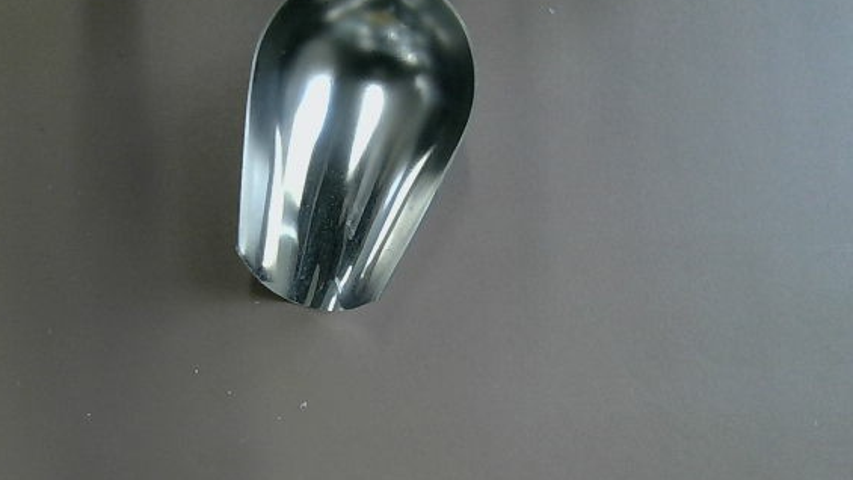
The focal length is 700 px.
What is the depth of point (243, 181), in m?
0.31
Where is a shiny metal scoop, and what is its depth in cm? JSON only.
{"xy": [361, 91], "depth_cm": 31.4}
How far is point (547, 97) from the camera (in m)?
0.34
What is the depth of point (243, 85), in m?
0.34
